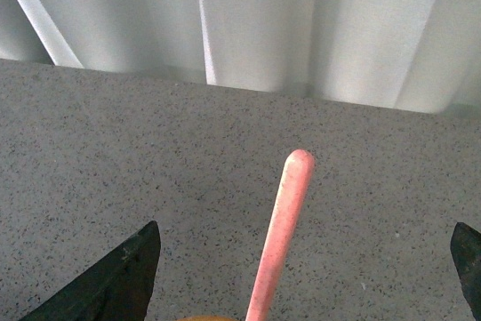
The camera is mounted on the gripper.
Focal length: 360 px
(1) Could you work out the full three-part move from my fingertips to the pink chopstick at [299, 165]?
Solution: 0 mm right / 18 mm up / 7 mm forward
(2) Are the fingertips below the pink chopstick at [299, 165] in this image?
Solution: yes
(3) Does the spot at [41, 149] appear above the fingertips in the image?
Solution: yes
